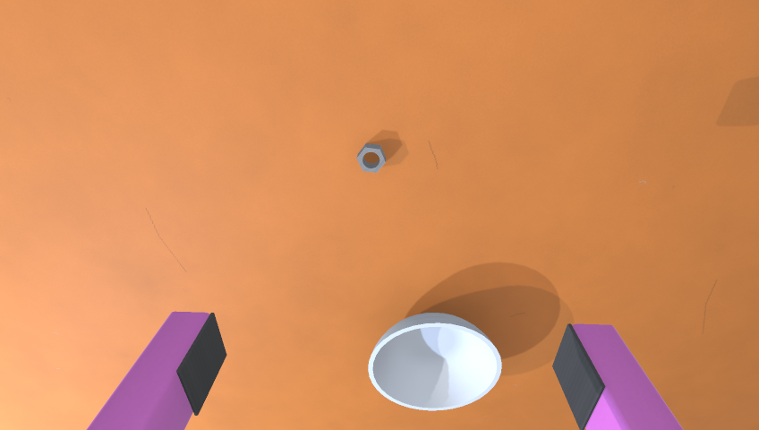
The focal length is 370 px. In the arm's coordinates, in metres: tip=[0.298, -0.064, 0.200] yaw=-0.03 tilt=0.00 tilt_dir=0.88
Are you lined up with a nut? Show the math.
Nut: pixel (371, 166)
Going straight down, the gripper lands at: (390, 181)
Offset right in the image ≈ -0.010 m
Offset up in the image ≈ 0.011 m
Image right, in the arm's axes = (cos(yaw), sin(yaw)) = (cos(-0.03), sin(-0.03)) = (1.000, -0.030)
Image up, in the arm's axes = (-sin(yaw), cos(yaw)) = (0.030, 1.000)
Move = offset right × image right + offset up × image up = -0.010 × (1.000, -0.030) + 0.011 × (0.030, 1.000) = (-0.010, 0.011) m
New position = tip + move = (0.298, -0.064) + (-0.010, 0.011) = (0.288, -0.053) m
Distance to move = √((-0.010)² + 0.011²) = 0.015 m
Lined up (within 0.02 m)? 0.015 < 0.02, so yes
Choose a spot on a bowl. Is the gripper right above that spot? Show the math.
Bowl: pixel (434, 363)
Going straight down, the gripper lands at: (390, 181)
Offset right in the image ≈ 0.033 m
Offset up in the image ≈ -0.140 m
Image right, in the arm's axes = (cos(yaw), sin(yaw)) = (cos(-0.03), sin(-0.03)) = (1.000, -0.030)
Image up, in the arm's axes = (-sin(yaw), cos(yaw)) = (0.030, 1.000)
Move = offset right × image right + offset up × image up = 0.033 × (1.000, -0.030) + (-0.140) × (0.030, 1.000) = (0.029, -0.141) m
New position = tip + move = (0.298, -0.064) + (0.029, -0.141) = (0.327, -0.205) m
Distance to move = √(0.029² + (-0.141)²) = 0.144 m
Lined up (within 0.02 m)? 0.144 ≥ 0.02, so no
